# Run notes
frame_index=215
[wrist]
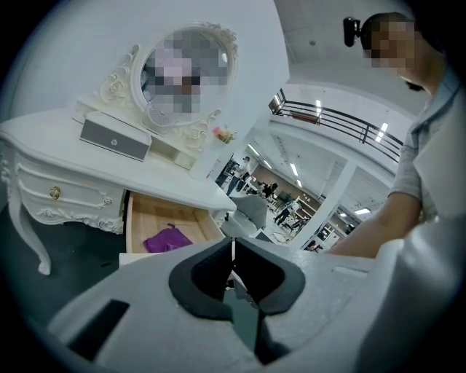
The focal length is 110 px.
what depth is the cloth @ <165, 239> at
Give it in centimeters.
The depth is 29.8cm.
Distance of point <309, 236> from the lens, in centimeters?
It's about 176.7cm away.
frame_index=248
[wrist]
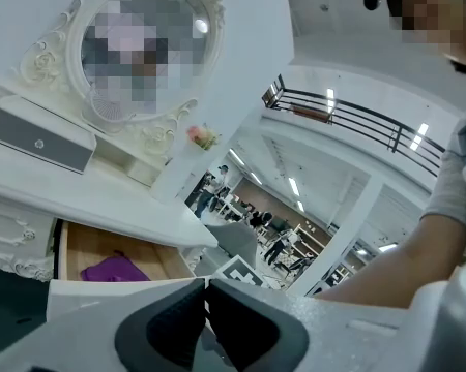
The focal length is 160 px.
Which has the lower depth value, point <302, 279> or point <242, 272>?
Point <242, 272>, I think.
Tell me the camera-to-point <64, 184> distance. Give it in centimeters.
Point <64, 184> sits about 20.4cm away.
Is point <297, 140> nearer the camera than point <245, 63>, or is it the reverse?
Should be point <245, 63>.
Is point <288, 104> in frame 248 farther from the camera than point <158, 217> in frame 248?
Yes
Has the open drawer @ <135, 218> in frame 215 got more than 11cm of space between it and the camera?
Yes
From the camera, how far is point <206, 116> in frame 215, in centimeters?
The depth is 61.3cm.
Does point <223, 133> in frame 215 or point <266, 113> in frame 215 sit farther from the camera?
Point <266, 113> in frame 215, it's more distant.
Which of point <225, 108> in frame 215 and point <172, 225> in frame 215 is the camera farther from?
It's point <225, 108> in frame 215.
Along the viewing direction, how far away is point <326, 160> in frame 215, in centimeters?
I'd say 256.1cm.
